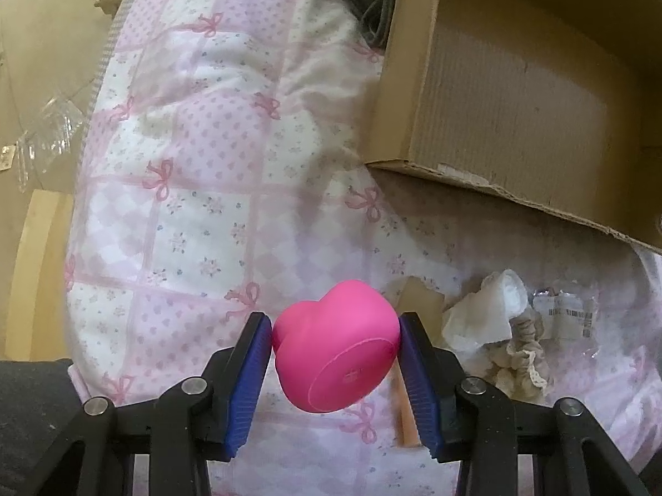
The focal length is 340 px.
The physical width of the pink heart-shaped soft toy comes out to 43 mm.
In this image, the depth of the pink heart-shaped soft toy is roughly 94 mm.
